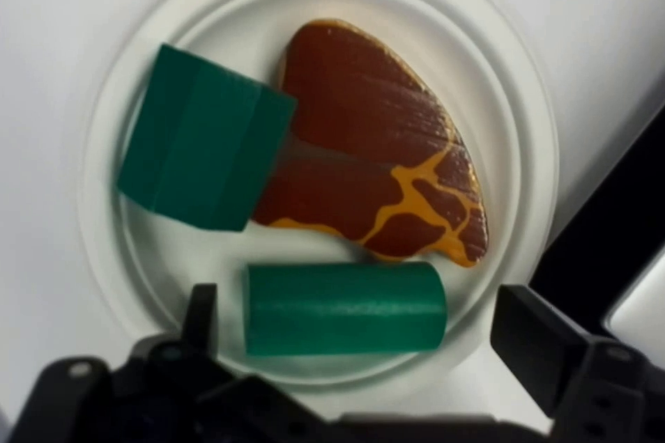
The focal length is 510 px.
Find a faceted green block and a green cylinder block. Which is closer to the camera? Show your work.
Faceted green block: pixel (208, 139), depth ≈ 13.7 cm
Green cylinder block: pixel (345, 308), depth ≈ 16.3 cm
Compare the depths: 13.7 < 16.3
Answer: faceted green block
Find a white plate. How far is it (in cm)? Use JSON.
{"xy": [537, 125], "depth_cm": 17.1}
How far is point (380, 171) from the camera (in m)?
0.17
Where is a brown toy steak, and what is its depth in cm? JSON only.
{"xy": [367, 147], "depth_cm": 16.3}
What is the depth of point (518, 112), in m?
0.17
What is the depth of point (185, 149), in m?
0.14
